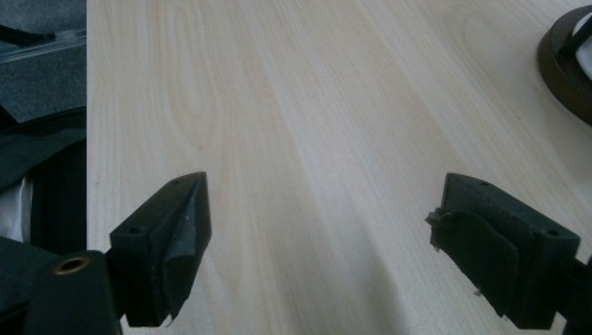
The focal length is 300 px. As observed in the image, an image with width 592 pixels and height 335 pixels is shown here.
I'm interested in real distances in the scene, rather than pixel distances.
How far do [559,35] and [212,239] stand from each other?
0.23m

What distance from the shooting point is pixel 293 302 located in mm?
128

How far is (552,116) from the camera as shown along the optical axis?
171 millimetres

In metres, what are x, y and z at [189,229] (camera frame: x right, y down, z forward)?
(-0.028, 0.016, 0.079)

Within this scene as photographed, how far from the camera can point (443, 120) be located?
0.560 ft

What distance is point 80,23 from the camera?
45.14 inches

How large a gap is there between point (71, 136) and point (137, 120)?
180mm

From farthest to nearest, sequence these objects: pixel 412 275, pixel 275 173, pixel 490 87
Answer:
pixel 490 87, pixel 275 173, pixel 412 275

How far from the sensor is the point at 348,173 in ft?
0.51

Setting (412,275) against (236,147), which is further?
(236,147)

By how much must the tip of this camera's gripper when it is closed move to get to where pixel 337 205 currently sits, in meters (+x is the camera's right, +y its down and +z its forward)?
(0.012, 0.012, 0.036)

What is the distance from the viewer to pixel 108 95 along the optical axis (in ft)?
0.60

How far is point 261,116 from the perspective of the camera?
0.17 m

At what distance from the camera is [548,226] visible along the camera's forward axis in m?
0.06

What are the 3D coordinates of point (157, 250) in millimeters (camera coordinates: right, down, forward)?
(-30, 18, 65)

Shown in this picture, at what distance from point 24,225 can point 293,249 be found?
0.775ft

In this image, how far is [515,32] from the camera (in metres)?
0.20

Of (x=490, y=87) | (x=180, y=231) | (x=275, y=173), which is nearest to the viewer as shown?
(x=180, y=231)

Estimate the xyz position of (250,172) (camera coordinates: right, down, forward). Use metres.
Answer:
(-0.023, 0.003, 0.157)

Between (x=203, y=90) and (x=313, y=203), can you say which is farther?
(x=203, y=90)

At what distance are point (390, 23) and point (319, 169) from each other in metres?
0.13

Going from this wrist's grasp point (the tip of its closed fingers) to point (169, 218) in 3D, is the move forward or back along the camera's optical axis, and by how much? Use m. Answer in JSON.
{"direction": "back", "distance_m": 0.041}

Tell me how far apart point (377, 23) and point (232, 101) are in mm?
116

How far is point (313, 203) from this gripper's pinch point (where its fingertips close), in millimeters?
38

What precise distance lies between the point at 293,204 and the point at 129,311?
0.298 ft

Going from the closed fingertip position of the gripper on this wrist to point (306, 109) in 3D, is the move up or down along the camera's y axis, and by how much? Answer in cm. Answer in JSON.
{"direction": "up", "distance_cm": 4.0}
